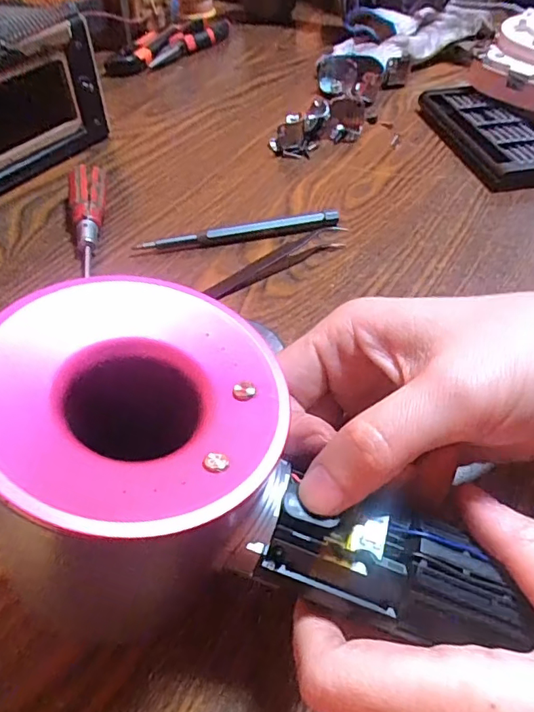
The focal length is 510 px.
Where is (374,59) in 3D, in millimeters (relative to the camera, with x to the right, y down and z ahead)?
(110, -302, 523)

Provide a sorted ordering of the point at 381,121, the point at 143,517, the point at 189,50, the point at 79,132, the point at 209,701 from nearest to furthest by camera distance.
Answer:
the point at 143,517, the point at 209,701, the point at 79,132, the point at 381,121, the point at 189,50

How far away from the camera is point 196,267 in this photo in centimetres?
32.9

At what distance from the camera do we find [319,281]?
0.316 metres

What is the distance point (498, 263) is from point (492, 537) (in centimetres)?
22.7

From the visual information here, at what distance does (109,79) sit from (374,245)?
0.373 metres

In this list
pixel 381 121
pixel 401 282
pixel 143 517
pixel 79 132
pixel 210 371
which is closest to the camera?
pixel 143 517

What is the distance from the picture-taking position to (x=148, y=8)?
601 millimetres

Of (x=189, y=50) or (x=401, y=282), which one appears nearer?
(x=401, y=282)

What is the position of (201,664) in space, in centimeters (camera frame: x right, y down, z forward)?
(-2.2, 10.5, 17.4)

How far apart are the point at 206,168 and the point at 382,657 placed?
377mm

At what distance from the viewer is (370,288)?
314 mm

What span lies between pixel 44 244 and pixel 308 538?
0.950ft

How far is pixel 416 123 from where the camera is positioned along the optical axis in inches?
18.43

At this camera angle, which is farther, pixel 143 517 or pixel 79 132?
pixel 79 132

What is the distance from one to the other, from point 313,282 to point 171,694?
0.729 ft

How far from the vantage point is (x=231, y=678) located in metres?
0.171

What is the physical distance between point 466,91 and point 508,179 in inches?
5.85

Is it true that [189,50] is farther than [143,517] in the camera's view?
Yes

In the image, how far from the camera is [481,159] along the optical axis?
1.326ft

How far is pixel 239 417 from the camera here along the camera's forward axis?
0.132 meters

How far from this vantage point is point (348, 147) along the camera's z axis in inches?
17.27

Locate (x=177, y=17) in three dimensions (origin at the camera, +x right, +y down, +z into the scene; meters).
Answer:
(-0.110, -0.416, 0.632)
